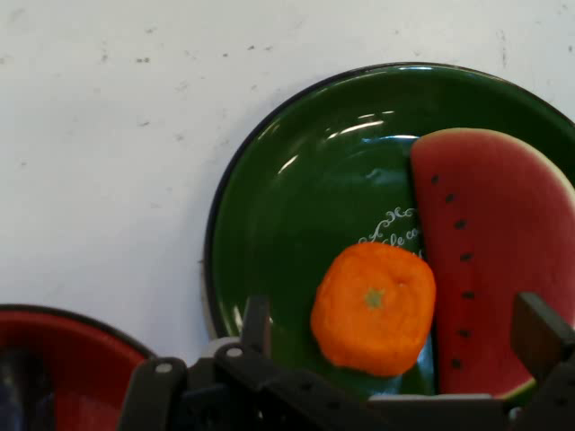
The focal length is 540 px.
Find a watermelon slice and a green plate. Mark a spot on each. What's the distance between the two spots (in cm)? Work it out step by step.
Watermelon slice: pixel (496, 204), depth ~ 27.7 cm
Green plate: pixel (316, 183), depth ~ 32.2 cm
Offset across the image ~ 8.9 cm
Depth offset = 32.2 - 27.7 = 4.5 cm
Total distance = sqrt(offset across the image**2 + depth offset**2) = sqrt(8.9**2 + 4.5**2) = 10.0 cm
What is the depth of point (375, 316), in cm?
24.8
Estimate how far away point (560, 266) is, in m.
0.248
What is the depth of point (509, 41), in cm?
35.9
